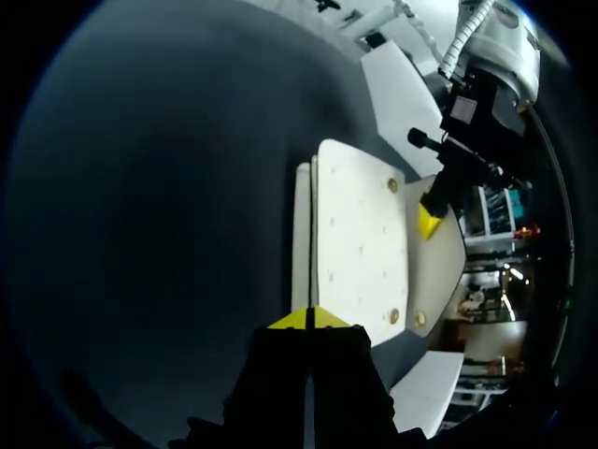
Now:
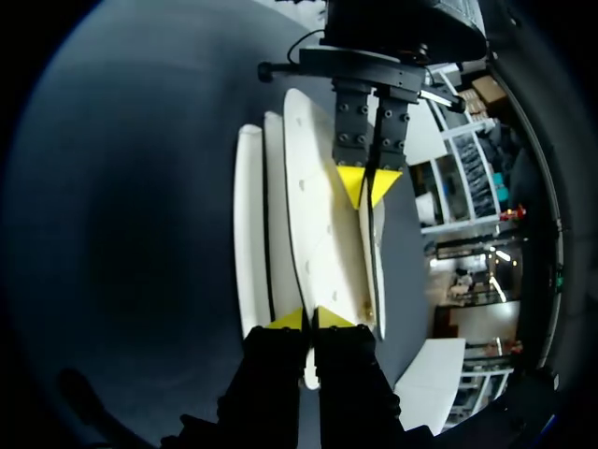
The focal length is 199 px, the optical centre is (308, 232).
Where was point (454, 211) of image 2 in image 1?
[471, 226]
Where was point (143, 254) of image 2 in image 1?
[190, 259]
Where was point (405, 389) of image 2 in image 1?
[399, 395]
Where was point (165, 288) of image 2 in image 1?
[206, 285]
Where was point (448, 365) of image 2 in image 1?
[443, 377]
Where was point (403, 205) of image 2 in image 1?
hidden
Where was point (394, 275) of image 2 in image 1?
hidden
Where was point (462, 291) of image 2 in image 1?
[473, 307]
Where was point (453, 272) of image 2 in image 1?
[466, 287]
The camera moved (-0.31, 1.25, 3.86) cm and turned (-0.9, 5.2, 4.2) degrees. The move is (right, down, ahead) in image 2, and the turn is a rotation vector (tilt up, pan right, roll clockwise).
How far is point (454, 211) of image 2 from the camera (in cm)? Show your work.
In image 1: (471, 226)
Lens distortion: too large to triangulate
Estimated depth ≈ 198.1 cm
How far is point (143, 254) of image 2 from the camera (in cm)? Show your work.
In image 1: (190, 259)
Lens distortion: too large to triangulate
Estimated depth ≈ 9.1 cm
